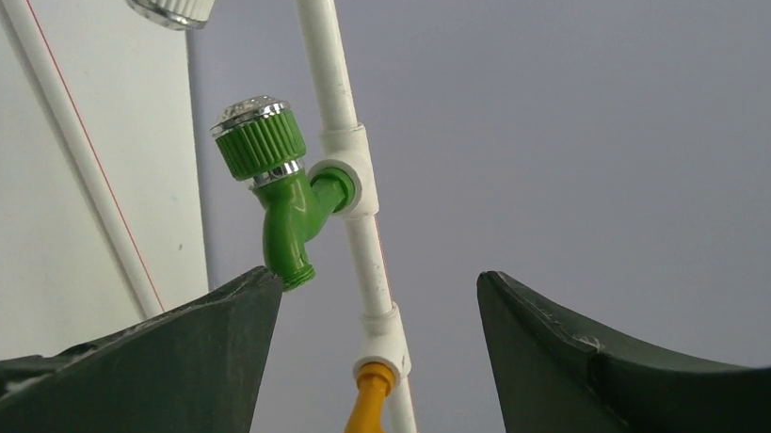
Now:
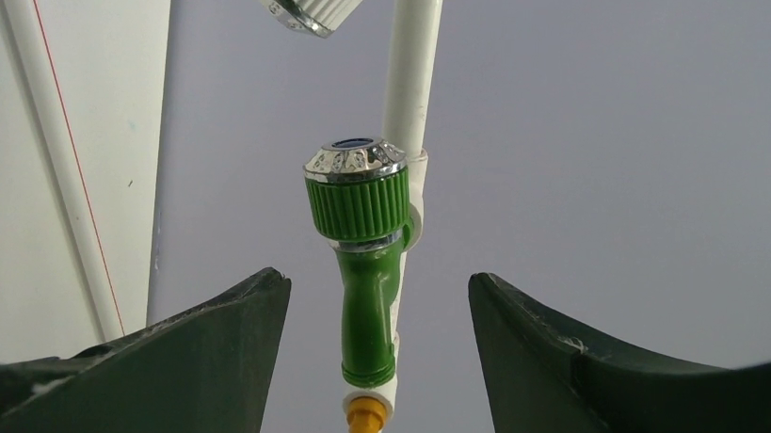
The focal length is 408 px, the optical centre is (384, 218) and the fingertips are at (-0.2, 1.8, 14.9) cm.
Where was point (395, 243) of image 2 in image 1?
[304, 180]
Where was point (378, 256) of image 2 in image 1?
[284, 185]
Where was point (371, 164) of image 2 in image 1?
[251, 106]
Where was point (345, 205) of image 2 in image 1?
[236, 145]
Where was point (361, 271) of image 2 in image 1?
[275, 200]
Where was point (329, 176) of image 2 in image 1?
[222, 125]
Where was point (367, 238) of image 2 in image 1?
[265, 170]
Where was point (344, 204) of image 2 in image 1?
[235, 144]
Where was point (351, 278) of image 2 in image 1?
[264, 207]
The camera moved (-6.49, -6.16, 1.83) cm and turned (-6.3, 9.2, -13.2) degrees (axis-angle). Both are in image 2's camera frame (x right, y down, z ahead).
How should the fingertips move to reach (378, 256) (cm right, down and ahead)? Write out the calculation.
In image 1: (284, 185)
Lens distortion: small
Corrected for the turn = (284, 185) rotated by (6.3, -9.2, 13.2) degrees = (226, 105)
Parallax in x = 226 - 378 = -152 px
Pixels from centre = 226 - 384 = -158 px
Depth = (focal length * move right - pixels from centre * move ahead) / parallax = (408 * (-6.49) - (-158) * 1.83) / (-152) = (-2647.92 - (-289.14)) / (-152) = -2358.78 / (-152) = 15.5 cm
Right of the camera = (x - centre x) * depth / focal length = (378 - 384) * 15.5 / 408 = -0.2 cm
Down from the camera = (y - centre y) * depth / focal length = (256 - 218) * 15.5 / 408 = 1.4 cm
From the fingertips = (right, down, depth) - fingertips = (-0.2, 1.4, 15.5) - (-0.2, 1.8, 14.9) = (0.0, -0.4, 0.6) cm
Between the fingers? maybe
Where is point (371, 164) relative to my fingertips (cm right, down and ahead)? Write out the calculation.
In image 1: (251, 106)
Lens distortion: small
Corrected for the turn = (251, 106) rotated by (6.3, -9.2, 13.2) degrees = (206, 8)
Parallax in x = 206 - 371 = -165 px
Pixels from centre = 206 - 384 = -178 px
Depth = (focal length * move right - pixels from centre * move ahead) / parallax = (408 * (-6.49) - (-178) * 1.83) / (-165) = (-2647.92 - (-325.74)) / (-165) = -2322.18 / (-165) = 14.1 cm
Right of the camera = (x - centre x) * depth / focal length = (371 - 384) * 14.1 / 408 = -0.4 cm
Down from the camera = (y - centre y) * depth / focal length = (164 - 218) * 14.1 / 408 = -1.9 cm
From the fingertips = (right, down, depth) - fingertips = (-0.4, -1.9, 14.1) - (-0.2, 1.8, 14.9) = (-0.2, -3.7, -0.8) cm
Between the fingers? no
